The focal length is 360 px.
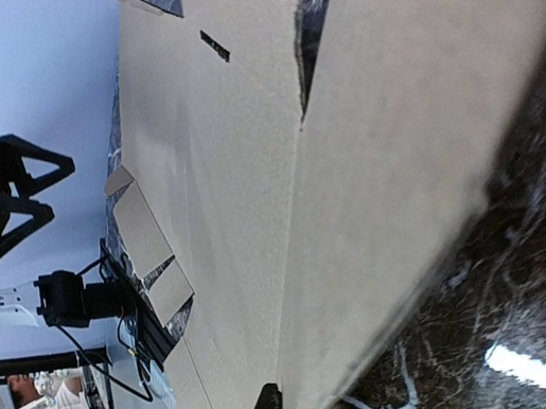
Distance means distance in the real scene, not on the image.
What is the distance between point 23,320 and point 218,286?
390 mm

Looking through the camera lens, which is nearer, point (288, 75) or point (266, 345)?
point (288, 75)

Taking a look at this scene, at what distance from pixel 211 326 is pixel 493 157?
0.906 feet

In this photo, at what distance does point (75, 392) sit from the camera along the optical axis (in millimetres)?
1180

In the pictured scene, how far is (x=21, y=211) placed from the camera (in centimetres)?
24.8

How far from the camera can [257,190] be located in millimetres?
247

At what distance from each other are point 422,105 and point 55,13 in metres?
0.762

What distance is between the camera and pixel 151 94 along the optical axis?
0.416 metres

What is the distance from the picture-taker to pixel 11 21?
0.535m

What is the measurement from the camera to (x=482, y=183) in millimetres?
138

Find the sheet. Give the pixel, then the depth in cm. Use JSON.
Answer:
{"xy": [385, 127], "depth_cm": 16.6}

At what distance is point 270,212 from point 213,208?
0.080m

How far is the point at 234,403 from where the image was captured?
29.6cm

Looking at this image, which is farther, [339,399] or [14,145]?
[14,145]

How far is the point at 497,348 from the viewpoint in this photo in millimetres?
129

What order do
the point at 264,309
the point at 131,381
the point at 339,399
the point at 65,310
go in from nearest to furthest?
the point at 339,399, the point at 264,309, the point at 65,310, the point at 131,381

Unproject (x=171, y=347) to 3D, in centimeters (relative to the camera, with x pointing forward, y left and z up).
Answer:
(41.9, 12.8, -17.7)

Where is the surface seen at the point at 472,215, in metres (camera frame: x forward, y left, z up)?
(0.142, -0.087, -0.005)
